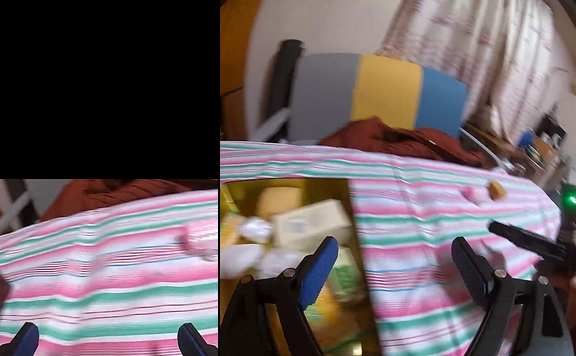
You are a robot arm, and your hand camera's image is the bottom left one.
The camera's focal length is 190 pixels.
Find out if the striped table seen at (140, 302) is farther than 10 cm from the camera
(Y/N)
Y

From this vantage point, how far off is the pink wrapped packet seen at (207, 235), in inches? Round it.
It's roughly 8 in from the lens.

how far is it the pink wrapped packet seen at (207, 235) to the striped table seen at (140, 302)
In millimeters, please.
115 mm

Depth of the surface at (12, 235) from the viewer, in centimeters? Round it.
Somewhere near 49 cm.

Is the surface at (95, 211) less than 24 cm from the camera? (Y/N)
N

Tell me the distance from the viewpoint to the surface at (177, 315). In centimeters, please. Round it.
It's roughly 18 cm from the lens.

